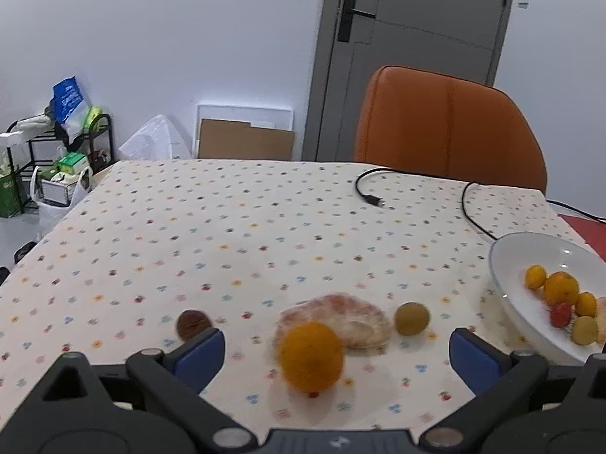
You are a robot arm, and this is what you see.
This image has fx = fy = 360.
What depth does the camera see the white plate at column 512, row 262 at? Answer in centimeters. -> ~33.2 centimeters.
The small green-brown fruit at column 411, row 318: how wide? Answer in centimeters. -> ~2.7 centimeters.
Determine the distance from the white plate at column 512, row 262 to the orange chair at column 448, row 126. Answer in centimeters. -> ~42.3 centimeters.
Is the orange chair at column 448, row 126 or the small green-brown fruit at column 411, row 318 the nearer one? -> The small green-brown fruit.
